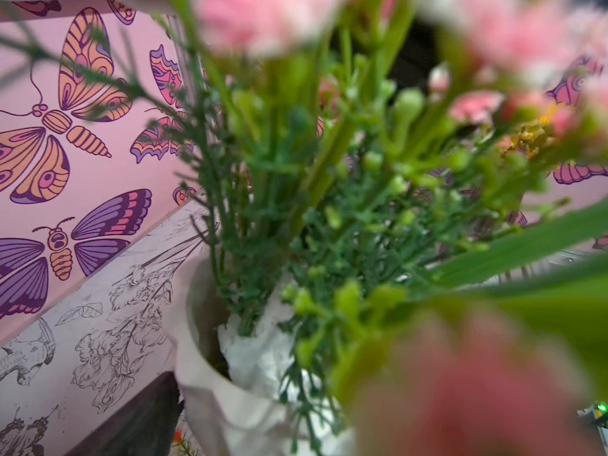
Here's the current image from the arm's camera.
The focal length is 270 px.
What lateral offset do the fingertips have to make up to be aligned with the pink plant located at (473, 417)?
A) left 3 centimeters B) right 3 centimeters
B)
